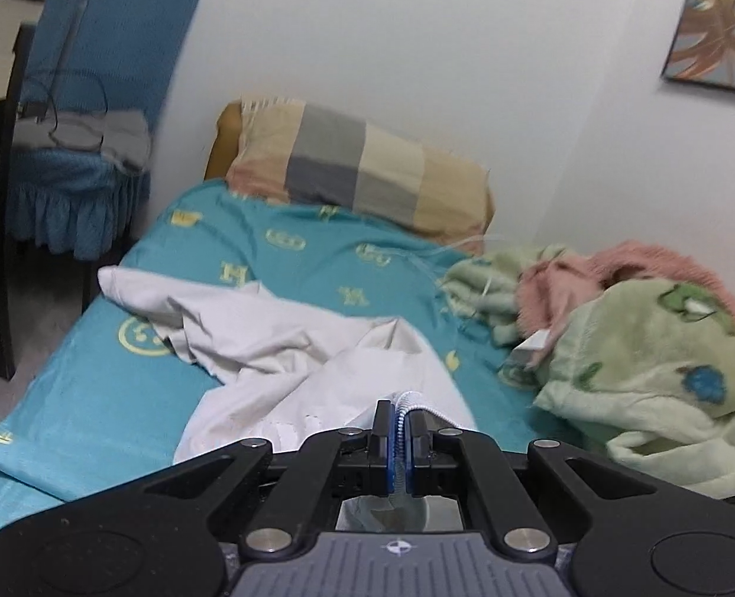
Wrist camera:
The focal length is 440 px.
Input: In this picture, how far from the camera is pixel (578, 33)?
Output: Its depth is about 125.1 centimeters.
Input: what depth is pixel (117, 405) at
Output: That's 34.2 centimeters.
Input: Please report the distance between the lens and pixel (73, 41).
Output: Close to 95.7 centimeters.
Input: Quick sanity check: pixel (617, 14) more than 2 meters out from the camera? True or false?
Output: false
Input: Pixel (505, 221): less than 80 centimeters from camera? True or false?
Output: false
